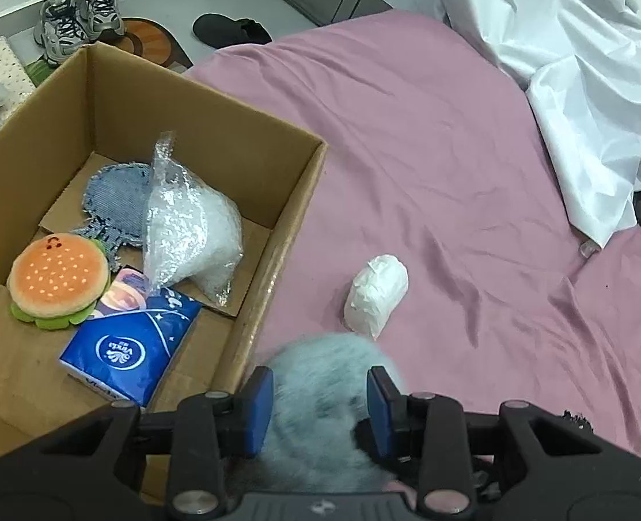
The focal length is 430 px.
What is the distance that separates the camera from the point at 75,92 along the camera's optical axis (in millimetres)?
204

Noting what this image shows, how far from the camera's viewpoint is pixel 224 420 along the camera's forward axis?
9.8 cm

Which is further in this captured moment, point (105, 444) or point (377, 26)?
point (377, 26)

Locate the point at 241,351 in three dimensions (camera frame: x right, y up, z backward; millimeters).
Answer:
(-29, -33, -152)

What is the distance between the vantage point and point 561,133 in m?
0.468

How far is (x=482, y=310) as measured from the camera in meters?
0.304

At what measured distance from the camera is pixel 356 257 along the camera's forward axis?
0.297m

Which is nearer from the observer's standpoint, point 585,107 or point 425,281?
point 425,281

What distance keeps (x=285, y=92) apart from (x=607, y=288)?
0.382m

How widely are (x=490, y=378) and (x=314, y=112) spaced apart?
0.250 meters

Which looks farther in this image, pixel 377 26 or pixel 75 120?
pixel 377 26

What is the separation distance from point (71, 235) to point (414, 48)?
433mm

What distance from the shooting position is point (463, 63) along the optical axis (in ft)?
1.600

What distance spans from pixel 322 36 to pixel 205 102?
267mm

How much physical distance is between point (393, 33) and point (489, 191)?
239mm

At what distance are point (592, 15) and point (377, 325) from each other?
697 millimetres

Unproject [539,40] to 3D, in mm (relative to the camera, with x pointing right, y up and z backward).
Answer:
(335, 341, -536)

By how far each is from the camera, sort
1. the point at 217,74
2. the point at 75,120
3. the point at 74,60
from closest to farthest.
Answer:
the point at 74,60 < the point at 75,120 < the point at 217,74

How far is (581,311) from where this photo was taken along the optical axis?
13.69 inches

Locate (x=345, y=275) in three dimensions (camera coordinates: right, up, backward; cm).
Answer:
(1.7, -1.0, -28.9)

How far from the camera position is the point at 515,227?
376 millimetres

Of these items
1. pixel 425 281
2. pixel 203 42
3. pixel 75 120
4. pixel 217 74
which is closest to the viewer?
pixel 75 120

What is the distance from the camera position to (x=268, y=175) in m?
0.238
